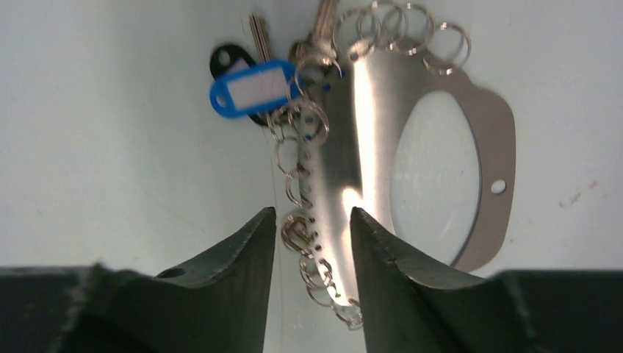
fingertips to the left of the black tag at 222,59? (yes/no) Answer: no
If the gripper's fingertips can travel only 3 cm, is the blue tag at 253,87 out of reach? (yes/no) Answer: yes
